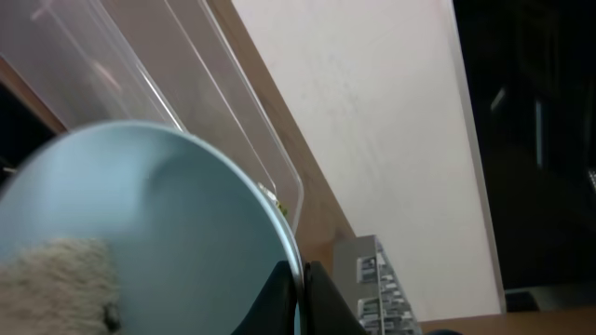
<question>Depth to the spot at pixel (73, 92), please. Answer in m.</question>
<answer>Somewhere near 0.239 metres.</answer>
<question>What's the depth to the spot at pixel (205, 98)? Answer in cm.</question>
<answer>I'd say 32.7 centimetres.</answer>
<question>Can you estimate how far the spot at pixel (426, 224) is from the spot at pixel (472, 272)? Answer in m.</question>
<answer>Estimated: 0.280 metres.</answer>
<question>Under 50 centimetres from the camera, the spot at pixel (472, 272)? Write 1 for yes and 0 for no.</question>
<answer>0</answer>
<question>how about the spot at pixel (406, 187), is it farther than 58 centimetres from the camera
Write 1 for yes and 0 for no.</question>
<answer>1</answer>
